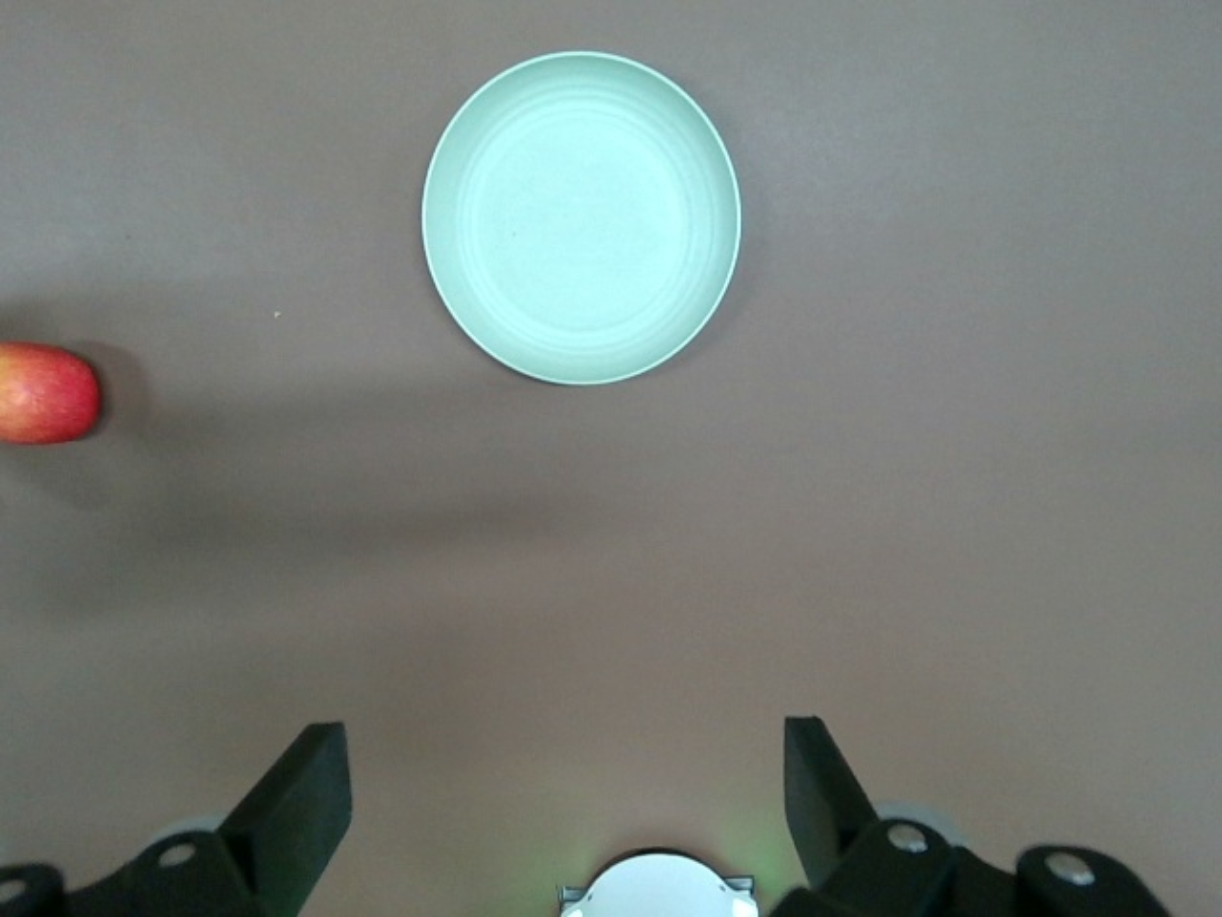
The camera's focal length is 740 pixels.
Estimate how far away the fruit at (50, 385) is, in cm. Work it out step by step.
Real size ≈ 6.9 cm
Edges: (50, 346), (50, 442)
Apparent size = 442 - 346 = 96 px
Depth = focal length * real size / apparent size = 740 * 6.9 / 96 = 53.2 cm
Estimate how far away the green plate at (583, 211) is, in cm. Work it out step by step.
Real size ≈ 22.5 cm
Edges: (581, 52), (581, 383)
Apparent size = 383 - 52 = 331 px
Depth = focal length * real size / apparent size = 740 * 22.5 / 331 = 50.3 cm
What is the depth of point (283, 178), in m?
0.536
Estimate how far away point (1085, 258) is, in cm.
54.7
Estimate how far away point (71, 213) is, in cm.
54.3
